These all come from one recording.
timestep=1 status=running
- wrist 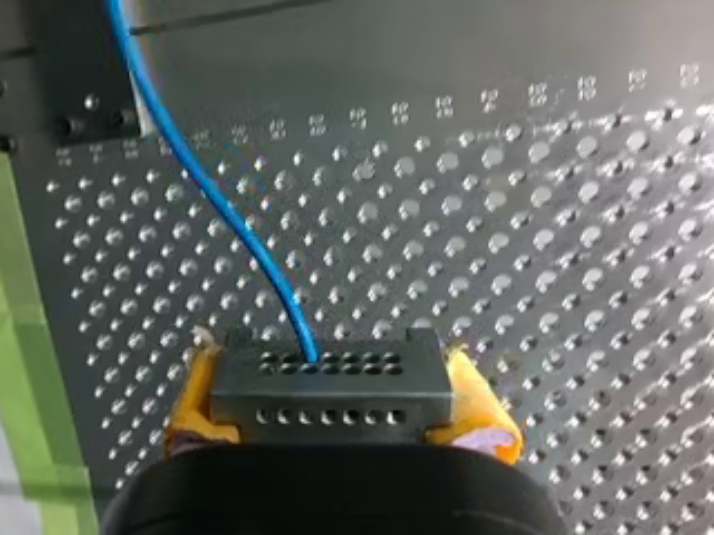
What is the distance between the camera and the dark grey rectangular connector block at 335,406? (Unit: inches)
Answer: The depth is 4.2 in.
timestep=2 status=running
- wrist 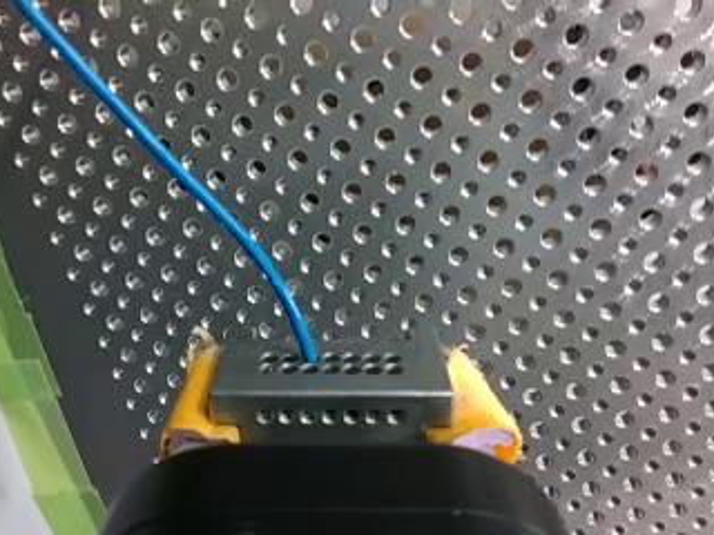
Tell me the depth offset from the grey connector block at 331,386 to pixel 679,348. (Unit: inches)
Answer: I'd say 8.2 in.
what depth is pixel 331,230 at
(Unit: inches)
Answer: I'd estimate 12.3 in.
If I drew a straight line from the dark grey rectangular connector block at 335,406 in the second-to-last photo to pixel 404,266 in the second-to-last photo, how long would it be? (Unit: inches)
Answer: About 8.9 in, straight-line.
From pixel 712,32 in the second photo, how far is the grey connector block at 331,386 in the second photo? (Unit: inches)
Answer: Best guess: 9.2 in.
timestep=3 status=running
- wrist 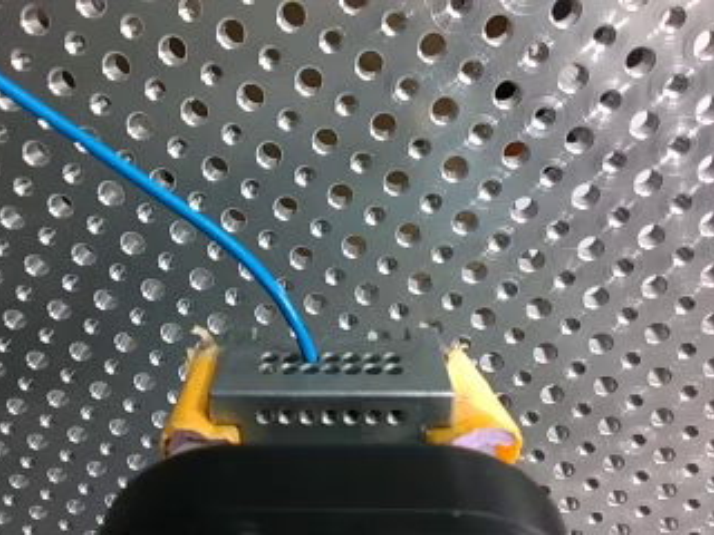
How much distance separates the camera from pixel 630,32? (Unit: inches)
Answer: Estimated at 8.3 in.
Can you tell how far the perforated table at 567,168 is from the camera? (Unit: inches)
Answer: 9.1 in or so.
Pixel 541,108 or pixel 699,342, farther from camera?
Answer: The more distant is pixel 699,342.
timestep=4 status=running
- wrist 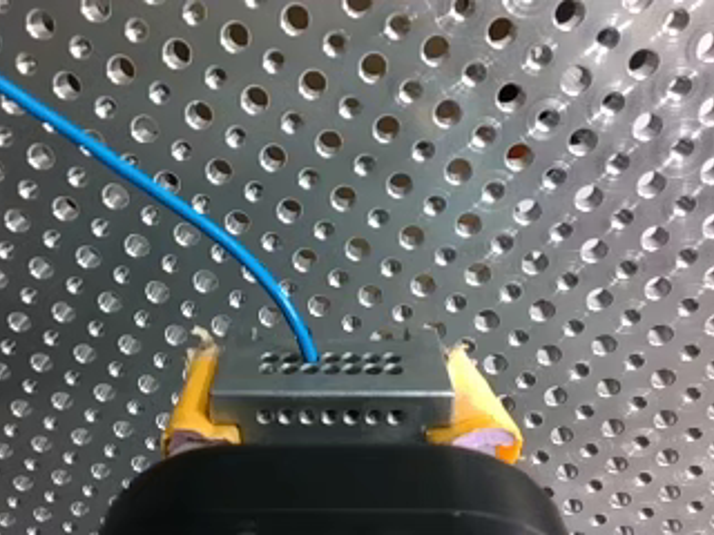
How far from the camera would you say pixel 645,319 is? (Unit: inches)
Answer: Roughly 10.0 in from the viewpoint.
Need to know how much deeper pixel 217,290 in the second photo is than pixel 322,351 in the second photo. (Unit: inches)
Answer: Around 8.4 in, I think.
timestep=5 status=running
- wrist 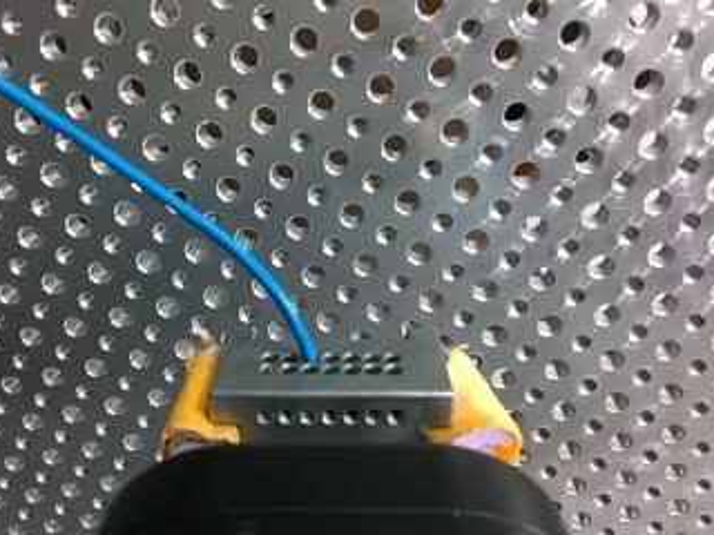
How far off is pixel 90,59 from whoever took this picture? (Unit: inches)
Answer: Roughly 8.7 in from the viewpoint.
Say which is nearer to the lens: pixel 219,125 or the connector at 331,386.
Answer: The connector at 331,386 sits closer.
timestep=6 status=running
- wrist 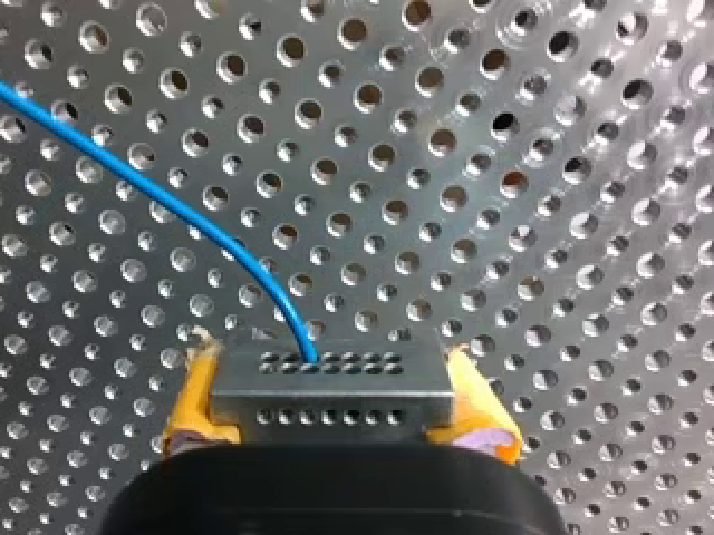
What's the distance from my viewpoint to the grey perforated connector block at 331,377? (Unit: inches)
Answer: Roughly 4.2 in from the viewpoint.
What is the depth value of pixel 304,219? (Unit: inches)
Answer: It's 9.4 in away.
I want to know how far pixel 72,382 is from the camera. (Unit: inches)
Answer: It's roughly 10.7 in from the lens.
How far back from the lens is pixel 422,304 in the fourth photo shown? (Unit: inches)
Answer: The depth is 10.0 in.
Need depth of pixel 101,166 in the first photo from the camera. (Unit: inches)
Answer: Depth: 13.7 in.
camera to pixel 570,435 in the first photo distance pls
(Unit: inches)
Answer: About 13.3 in.
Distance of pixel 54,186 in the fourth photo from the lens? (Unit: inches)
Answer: About 9.4 in from the camera.
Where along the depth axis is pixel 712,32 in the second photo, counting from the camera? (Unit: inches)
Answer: The camera is 10.4 in from pixel 712,32 in the second photo.
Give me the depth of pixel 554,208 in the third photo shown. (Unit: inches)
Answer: I'd estimate 9.3 in.
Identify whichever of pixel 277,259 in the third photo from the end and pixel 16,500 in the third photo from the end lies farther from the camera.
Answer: Pixel 16,500 in the third photo from the end, I'd say.
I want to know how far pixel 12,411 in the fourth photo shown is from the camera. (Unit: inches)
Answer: Depth: 11.3 in.
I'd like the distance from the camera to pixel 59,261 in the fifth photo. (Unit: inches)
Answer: Pixel 59,261 in the fifth photo sits about 10.0 in away.
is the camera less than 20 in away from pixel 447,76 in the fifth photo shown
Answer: yep
